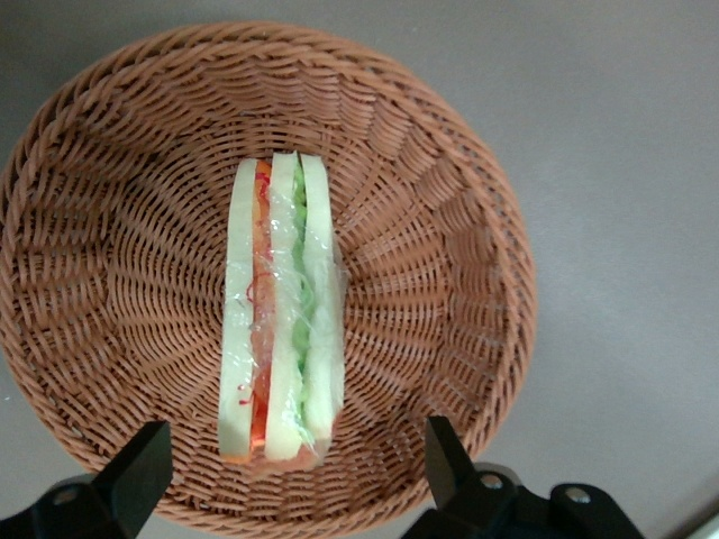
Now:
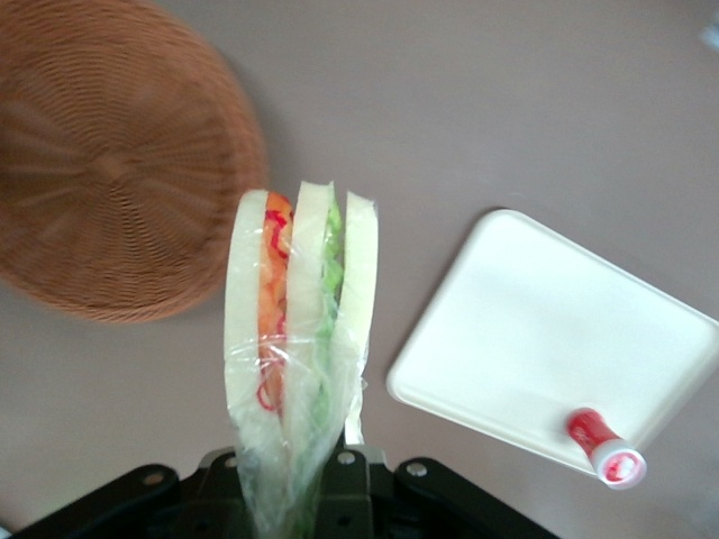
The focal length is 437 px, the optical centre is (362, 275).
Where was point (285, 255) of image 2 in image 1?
moved
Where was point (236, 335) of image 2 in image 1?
moved
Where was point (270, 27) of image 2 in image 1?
[575, 147]
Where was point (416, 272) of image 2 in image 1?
[655, 516]
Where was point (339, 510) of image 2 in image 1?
on the gripper
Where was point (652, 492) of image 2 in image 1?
out of view
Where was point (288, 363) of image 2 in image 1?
moved
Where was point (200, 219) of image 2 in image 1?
[382, 394]
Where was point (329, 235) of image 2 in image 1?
moved
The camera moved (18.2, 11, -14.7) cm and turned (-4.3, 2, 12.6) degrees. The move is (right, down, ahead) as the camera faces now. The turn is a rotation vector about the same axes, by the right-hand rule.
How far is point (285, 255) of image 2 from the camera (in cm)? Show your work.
Match in image 1: it moved, so can't triangulate
Depth ≈ 14.8 cm
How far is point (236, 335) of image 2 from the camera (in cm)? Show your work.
Match in image 1: it moved, so can't triangulate
Depth ≈ 13.2 cm
